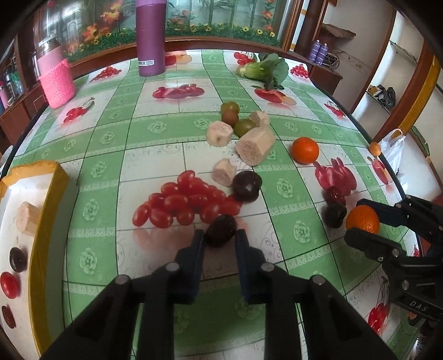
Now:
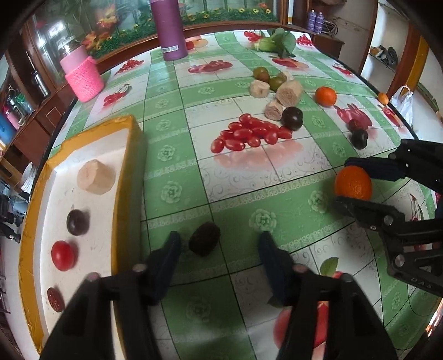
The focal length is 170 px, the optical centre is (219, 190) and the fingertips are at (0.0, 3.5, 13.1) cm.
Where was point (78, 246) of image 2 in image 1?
[21, 281]
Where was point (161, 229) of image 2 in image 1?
[78, 295]
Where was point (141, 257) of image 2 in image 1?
[64, 316]
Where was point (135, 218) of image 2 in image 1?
[55, 278]
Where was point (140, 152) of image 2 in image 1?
[64, 204]
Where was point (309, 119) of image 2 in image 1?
[273, 184]
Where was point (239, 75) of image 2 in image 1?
[205, 109]
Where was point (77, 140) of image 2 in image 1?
[21, 170]
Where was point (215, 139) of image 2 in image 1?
[141, 205]
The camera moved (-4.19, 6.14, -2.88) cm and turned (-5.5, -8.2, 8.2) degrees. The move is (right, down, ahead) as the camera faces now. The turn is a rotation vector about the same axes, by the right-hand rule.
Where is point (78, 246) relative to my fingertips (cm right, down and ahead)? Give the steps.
In image 1: (21, 281)
Lens distortion: too large to triangulate
Estimated depth ~ 12.8 cm
Right of the camera ~ -15.0 cm
Down from the camera ~ 5.9 cm
Offset = (right, down, depth) - fingertips = (-15.0, 5.9, 12.8) - (0.0, 3.5, 13.1) = (-15.0, 2.4, -0.3) cm
Between the fingers? no
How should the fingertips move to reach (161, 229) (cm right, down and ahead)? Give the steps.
In image 1: (78, 295)
Lens distortion: too large to triangulate
Estimated depth ~ 13.6 cm
Right of the camera ~ -4.9 cm
Down from the camera ~ 3.3 cm
Offset = (right, down, depth) - fingertips = (-4.9, 3.3, 13.6) - (0.0, 3.5, 13.1) = (-4.9, -0.2, 0.5) cm
Between the fingers? maybe
